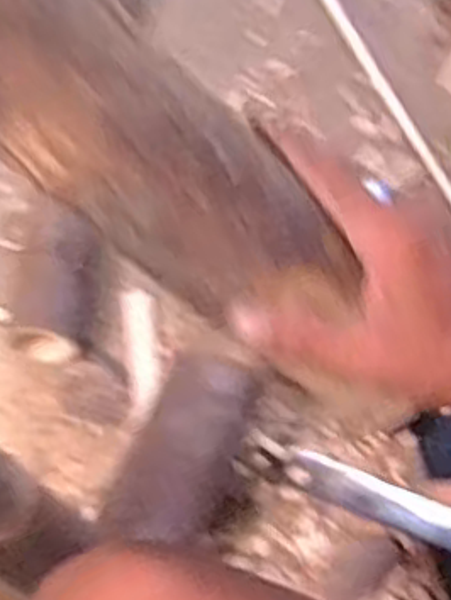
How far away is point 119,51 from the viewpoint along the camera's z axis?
1.349 ft

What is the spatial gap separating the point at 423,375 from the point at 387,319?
29 mm

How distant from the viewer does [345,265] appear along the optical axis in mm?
447

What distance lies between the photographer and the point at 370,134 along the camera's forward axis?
1064 millimetres

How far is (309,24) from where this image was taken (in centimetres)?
113.7

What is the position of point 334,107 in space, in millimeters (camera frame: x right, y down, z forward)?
(114, -193, 1084)

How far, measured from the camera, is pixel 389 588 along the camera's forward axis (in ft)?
2.660

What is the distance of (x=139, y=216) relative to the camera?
425 millimetres

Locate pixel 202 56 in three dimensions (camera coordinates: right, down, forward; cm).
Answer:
(-2.2, -24.9, 112.3)

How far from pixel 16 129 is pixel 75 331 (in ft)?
1.791

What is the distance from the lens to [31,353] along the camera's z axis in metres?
0.914

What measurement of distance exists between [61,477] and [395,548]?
29.3 cm

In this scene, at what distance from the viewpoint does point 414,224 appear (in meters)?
0.441

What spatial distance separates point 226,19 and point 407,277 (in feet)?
2.523

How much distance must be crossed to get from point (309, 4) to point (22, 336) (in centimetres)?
49.7

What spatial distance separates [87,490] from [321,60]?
0.525 meters

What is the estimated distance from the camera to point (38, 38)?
0.391 m

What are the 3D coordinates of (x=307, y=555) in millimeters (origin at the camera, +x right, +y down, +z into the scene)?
(69, 214, 834)
